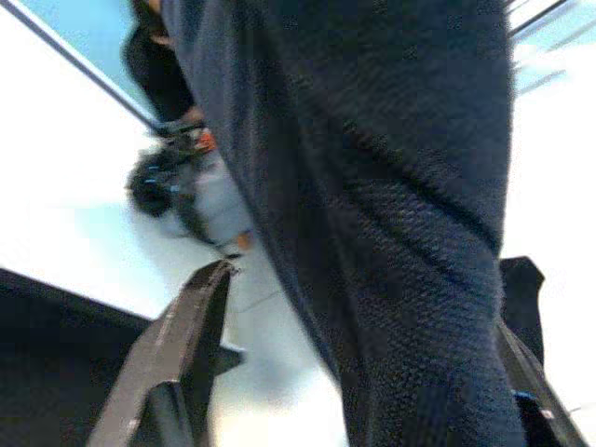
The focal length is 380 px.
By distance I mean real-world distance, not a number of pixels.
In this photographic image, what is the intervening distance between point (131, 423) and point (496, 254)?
71 millimetres

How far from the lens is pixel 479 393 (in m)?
0.053

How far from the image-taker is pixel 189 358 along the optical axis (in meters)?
0.071

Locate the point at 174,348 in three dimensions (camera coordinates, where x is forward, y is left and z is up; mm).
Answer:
(73, 25, -25)

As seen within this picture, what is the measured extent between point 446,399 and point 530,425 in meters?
0.026

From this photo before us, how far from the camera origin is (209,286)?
9.1 cm

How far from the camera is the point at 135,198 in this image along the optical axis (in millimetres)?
990

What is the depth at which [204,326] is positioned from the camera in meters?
0.079

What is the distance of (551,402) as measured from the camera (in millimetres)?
67

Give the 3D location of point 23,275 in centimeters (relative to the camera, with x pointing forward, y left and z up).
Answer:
(67.7, 50.5, -9.5)

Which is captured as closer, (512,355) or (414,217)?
(414,217)

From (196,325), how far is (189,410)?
0.052ft

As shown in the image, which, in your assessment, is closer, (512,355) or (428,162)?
(428,162)

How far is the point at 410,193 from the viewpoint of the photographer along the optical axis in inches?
2.08

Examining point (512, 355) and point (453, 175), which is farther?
point (512, 355)

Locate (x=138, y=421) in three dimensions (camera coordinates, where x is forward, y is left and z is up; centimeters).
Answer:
(6.2, 2.7, -3.3)

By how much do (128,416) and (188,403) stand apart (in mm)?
11

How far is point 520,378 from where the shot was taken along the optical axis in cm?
7.0

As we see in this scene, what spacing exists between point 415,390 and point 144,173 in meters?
1.042

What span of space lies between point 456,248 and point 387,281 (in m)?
0.011

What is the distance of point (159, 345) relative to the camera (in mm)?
75
